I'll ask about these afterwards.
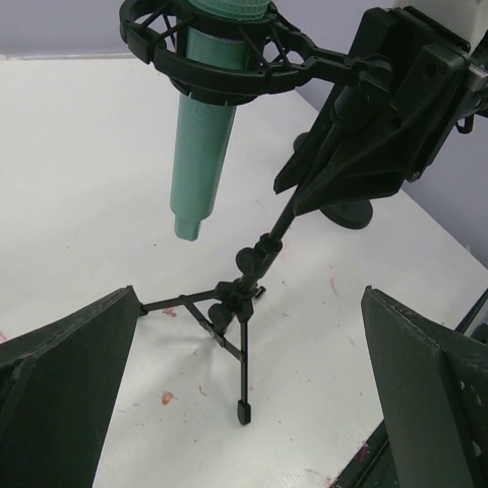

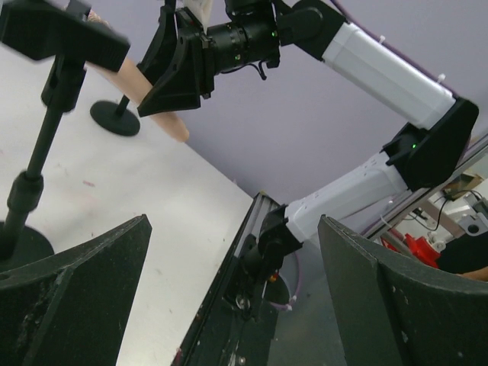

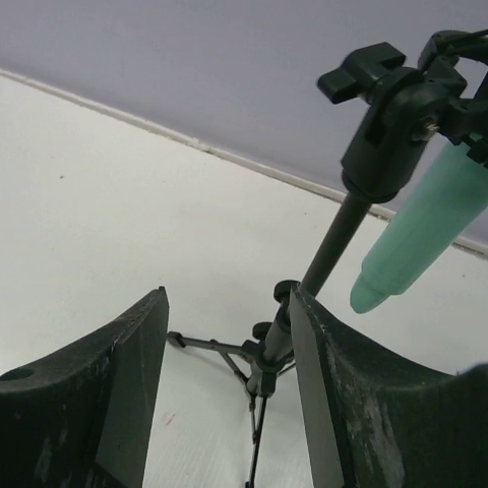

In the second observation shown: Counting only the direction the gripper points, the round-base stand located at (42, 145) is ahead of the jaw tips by 10.8 centimetres.
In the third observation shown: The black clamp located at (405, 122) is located 8.5 centimetres from the end effector's fingertips.
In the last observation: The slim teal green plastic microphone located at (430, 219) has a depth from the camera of 19.7 centimetres.
